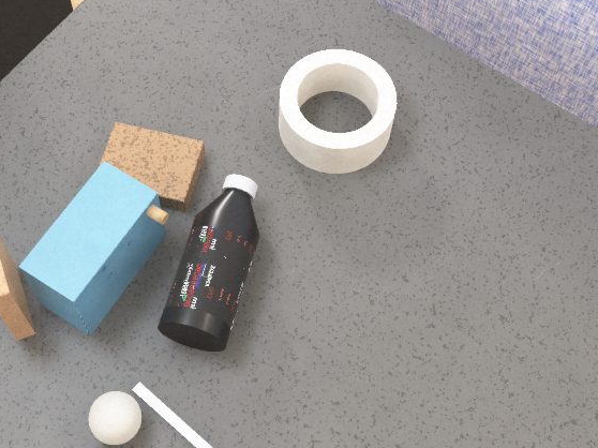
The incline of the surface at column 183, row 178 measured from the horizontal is 1°.
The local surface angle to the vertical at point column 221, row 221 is 86°.
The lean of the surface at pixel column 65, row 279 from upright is 90°.
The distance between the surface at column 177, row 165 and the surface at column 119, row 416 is 23.8 centimetres.
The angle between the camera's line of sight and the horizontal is 65°.
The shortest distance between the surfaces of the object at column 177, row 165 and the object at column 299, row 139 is 7.4 centimetres.
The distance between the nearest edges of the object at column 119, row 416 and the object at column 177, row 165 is 18.0 centimetres.
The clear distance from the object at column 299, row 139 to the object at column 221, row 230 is 5.8 centimetres.
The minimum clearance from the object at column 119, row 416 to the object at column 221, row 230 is 5.9 centimetres.
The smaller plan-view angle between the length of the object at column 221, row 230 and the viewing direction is 10°.
